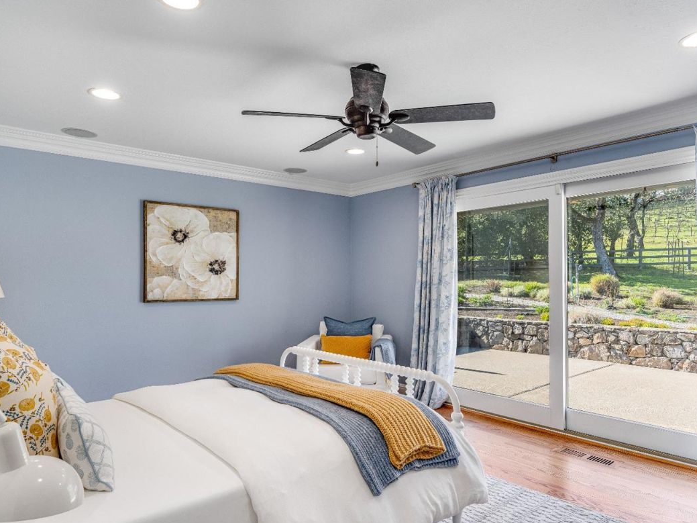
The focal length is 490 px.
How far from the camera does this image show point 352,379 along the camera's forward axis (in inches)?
173

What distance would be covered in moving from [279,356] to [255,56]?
131 inches

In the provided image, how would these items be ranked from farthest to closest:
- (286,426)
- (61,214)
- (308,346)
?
(308,346) → (61,214) → (286,426)

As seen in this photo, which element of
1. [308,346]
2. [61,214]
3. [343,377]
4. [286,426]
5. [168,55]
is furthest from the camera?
[308,346]

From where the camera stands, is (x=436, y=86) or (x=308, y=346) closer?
(x=436, y=86)

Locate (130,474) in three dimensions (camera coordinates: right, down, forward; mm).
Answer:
(-737, 721, 1667)

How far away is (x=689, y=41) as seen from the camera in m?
2.28

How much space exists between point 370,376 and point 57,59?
3177 mm

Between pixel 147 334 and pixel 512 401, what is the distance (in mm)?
3216

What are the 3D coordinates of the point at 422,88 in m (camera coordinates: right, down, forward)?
(0.43, -1.01, 2.84)

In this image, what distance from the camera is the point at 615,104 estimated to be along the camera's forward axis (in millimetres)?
3105

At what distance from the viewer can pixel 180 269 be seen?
4.44m

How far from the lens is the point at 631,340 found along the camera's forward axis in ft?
11.6

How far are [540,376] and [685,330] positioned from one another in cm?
113

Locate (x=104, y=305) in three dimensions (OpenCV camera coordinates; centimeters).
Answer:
(-201, 36, 405)

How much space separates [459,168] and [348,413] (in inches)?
122

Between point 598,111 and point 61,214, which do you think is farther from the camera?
point 61,214

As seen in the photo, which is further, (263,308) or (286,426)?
(263,308)

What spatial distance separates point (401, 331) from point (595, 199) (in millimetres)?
2267

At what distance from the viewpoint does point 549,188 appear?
397cm

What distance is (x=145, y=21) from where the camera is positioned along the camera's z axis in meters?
2.15

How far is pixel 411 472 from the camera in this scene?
1948 mm

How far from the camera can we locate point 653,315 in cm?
343
